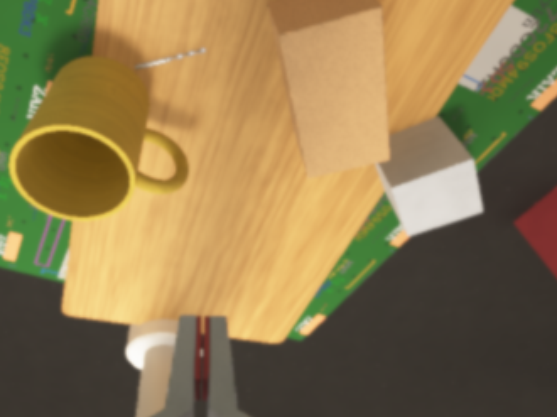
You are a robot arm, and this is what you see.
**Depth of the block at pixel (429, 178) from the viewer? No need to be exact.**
13 in.

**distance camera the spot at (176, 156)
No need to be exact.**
12 in.

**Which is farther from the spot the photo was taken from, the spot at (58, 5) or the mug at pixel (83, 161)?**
The mug at pixel (83, 161).

